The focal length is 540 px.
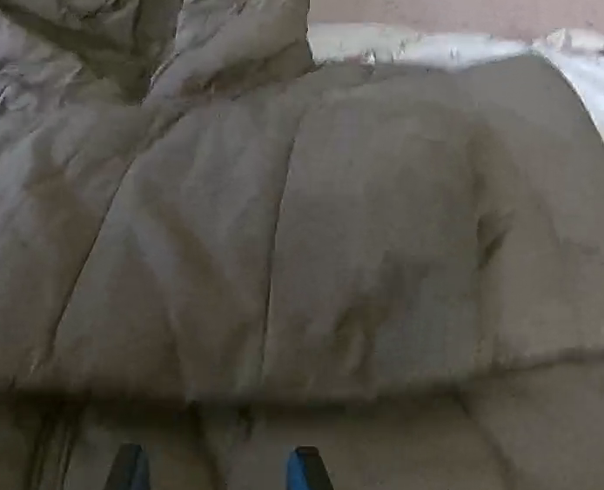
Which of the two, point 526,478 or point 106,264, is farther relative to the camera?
point 106,264

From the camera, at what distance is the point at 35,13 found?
0.344 meters

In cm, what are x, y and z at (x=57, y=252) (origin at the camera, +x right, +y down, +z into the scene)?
(-9.3, 0.1, 19.0)

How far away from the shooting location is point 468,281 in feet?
0.610

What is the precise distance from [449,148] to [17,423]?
0.207 m

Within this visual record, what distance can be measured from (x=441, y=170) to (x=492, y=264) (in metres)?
0.041

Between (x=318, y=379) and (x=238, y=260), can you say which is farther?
(x=238, y=260)

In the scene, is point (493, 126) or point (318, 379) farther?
point (493, 126)

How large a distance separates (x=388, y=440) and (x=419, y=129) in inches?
5.00

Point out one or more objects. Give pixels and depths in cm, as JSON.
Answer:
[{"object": "jacket", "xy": [224, 227], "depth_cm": 19.8}]

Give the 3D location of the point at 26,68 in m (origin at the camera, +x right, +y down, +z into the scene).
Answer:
(-0.195, -0.138, 0.343)

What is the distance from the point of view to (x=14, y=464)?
0.162 m

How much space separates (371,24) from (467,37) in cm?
9.1

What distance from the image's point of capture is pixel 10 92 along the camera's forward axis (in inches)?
13.63

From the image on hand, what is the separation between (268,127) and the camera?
0.227 m

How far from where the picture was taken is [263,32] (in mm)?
342

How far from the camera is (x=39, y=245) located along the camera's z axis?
19.2cm

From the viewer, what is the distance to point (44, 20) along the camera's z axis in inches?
13.69
